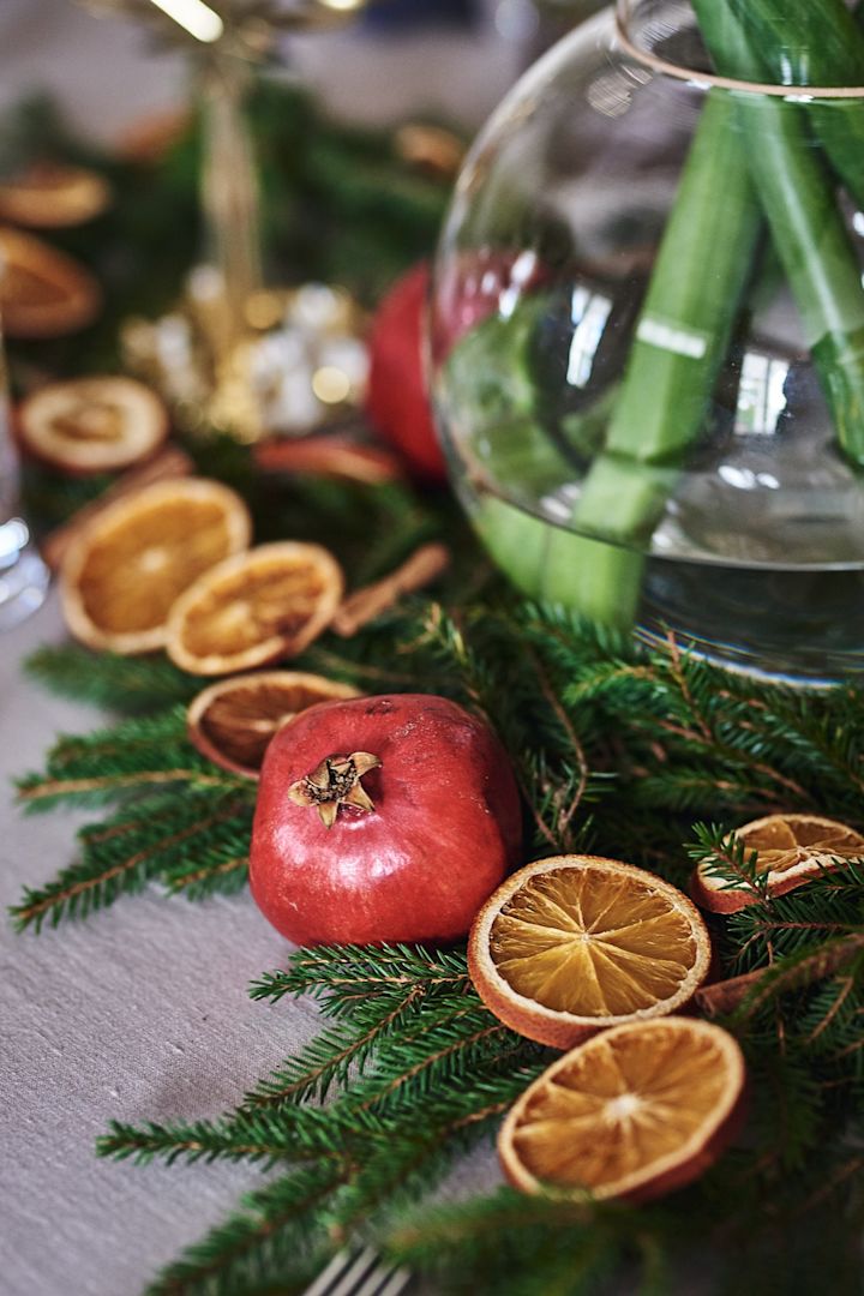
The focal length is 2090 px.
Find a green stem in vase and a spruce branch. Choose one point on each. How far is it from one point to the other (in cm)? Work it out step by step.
Green stem in vase: at (664, 372), depth ≈ 66.5 cm
Spruce branch: at (141, 853), depth ≈ 68.3 cm
Gap across the image ≈ 23.0 cm
Depth gap = 68.3 - 66.5 = 1.8 cm
Total distance = sqrt(gap across the image^2 + depth gap^2) = sqrt(23.0^2 + 1.8^2) = 23.1 cm
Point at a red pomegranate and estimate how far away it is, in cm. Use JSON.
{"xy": [382, 821], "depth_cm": 60.8}
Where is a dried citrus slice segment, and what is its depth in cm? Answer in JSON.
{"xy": [629, 1114], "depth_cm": 55.3}
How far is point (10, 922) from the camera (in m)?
0.676
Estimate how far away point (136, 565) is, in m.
0.808
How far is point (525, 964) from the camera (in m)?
0.597
